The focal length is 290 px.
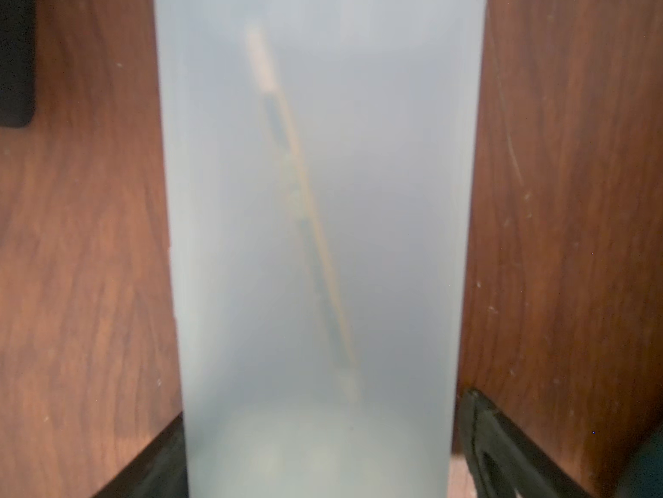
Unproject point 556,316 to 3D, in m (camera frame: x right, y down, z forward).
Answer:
(0.073, 0.020, 0.091)

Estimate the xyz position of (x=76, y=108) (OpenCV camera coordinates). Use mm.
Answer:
(-79, -41, 91)

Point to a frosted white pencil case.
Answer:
[316,213]

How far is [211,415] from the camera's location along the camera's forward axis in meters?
0.082

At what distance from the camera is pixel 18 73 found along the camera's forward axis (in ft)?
0.272

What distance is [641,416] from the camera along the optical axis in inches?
3.69

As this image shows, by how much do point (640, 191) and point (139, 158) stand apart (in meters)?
0.154

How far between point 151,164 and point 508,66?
112mm

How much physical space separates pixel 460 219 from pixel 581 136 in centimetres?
4.3

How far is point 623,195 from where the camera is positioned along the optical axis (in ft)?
0.279

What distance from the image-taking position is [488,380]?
0.096 m

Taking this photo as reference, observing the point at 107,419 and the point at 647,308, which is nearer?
the point at 647,308

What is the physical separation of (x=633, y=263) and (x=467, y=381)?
6.2 cm

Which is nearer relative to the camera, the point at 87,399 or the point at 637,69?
the point at 637,69

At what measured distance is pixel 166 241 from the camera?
0.096 meters

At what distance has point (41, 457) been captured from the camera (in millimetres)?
114

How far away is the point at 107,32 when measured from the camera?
8.7 cm
